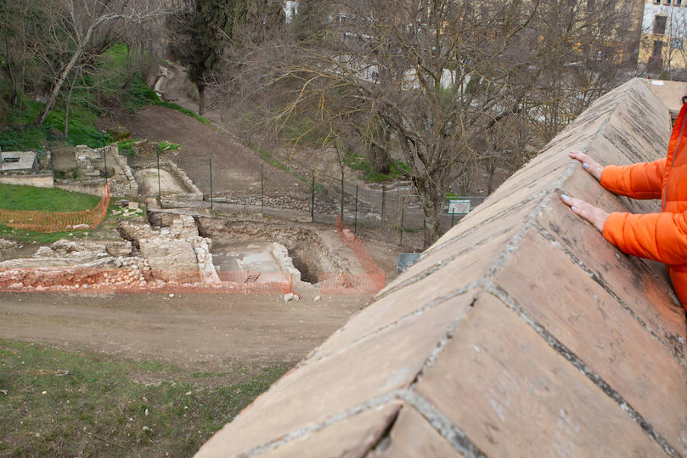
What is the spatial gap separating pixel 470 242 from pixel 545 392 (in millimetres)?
937

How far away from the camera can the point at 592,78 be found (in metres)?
21.9

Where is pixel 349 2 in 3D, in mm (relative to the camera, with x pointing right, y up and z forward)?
(132, 5943, 17963)

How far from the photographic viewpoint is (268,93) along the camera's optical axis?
18552 mm

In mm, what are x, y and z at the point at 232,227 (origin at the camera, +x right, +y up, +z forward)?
(-3399, 55, 20557)

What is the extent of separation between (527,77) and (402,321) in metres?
16.9

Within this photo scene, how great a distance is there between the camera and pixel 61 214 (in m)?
17.9

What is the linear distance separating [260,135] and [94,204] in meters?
5.31

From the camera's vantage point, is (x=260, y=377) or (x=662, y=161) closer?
(x=662, y=161)

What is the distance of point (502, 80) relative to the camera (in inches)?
648

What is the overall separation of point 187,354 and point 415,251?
893 cm

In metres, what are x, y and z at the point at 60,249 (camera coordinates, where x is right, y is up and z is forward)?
(-6.92, -0.50, 16.21)

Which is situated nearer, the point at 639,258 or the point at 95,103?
the point at 639,258

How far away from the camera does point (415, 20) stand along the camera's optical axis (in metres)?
16.0

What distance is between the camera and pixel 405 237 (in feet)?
70.2

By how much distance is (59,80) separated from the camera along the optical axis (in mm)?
24285

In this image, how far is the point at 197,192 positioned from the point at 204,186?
1.42 meters

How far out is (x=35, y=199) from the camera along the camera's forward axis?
18485 millimetres

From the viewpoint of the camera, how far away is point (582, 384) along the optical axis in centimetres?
149

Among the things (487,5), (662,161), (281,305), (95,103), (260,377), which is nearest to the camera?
(662,161)

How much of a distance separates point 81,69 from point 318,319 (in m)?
17.5

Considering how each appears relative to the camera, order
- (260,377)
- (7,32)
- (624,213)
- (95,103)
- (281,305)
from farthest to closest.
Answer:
(95,103) → (7,32) → (281,305) → (260,377) → (624,213)
